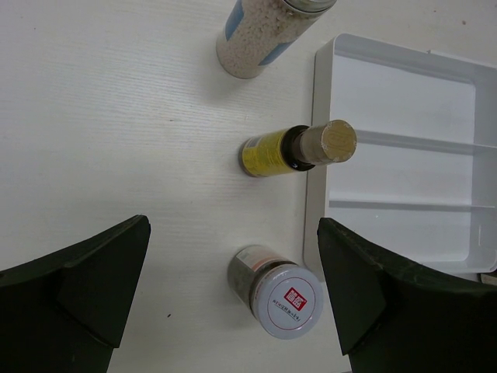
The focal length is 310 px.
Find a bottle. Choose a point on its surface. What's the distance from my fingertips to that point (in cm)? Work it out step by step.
Where the fingertips would meet: at (231, 223), depth ~ 14.9 cm
Bottle: at (299, 148), depth ~ 22.3 cm
Ahead = object depth - fingertip depth = 22.3 - 14.9 = 7.4 cm
Right of the fingertips ~ 4.7 cm
Down from the fingertips ~ -4.7 cm
Straight-line distance = sqrt(ahead**2 + right**2 + down**2) = sqrt(7.4**2 + 4.7**2 + (-4.7)**2) = 9.9 cm
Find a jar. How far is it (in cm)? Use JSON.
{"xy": [282, 293], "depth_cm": 24.7}
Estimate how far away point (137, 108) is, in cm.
29.8
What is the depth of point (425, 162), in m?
0.407
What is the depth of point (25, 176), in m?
0.271
